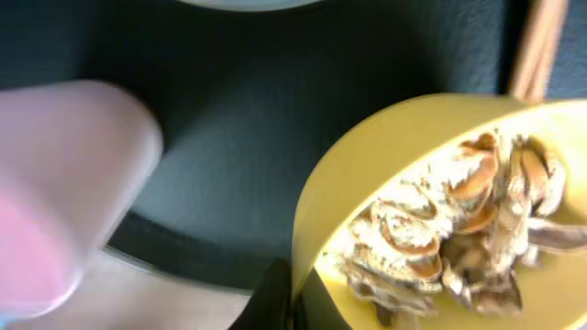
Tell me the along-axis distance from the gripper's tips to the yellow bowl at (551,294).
0.5 cm along the approach axis.
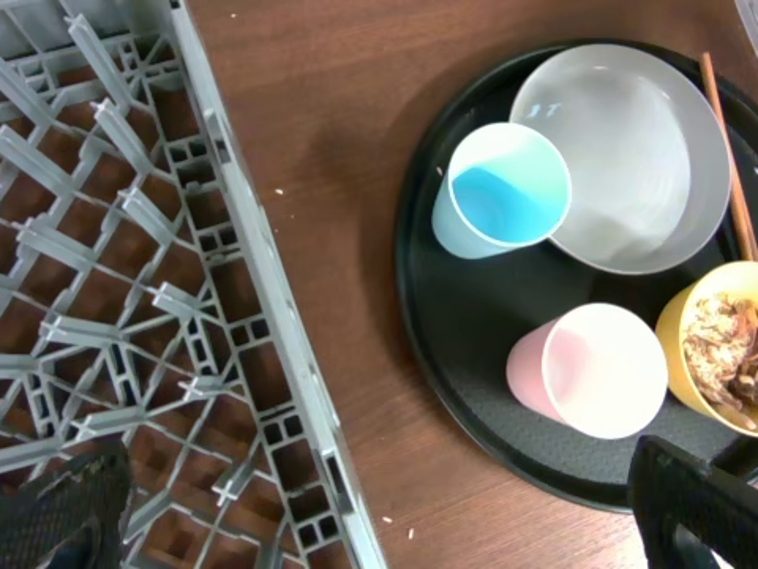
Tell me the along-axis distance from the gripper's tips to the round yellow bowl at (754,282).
26.8 cm along the approach axis.
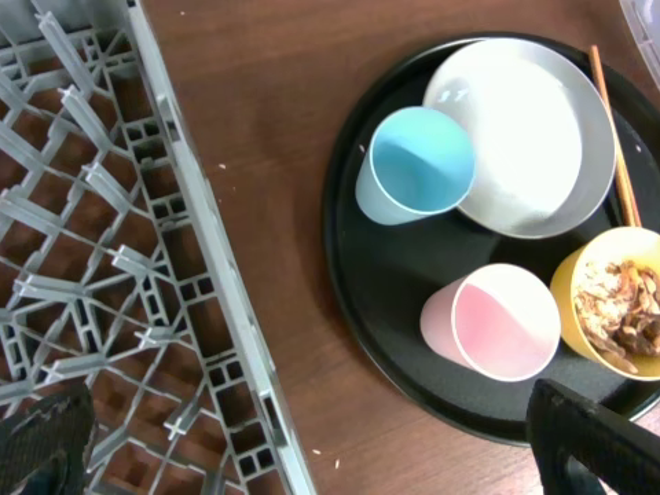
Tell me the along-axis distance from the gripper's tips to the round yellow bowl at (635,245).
26.7 cm along the approach axis.
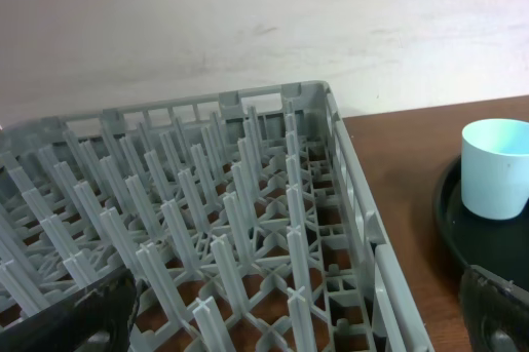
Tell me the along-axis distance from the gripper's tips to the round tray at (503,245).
17.7 cm along the approach axis.
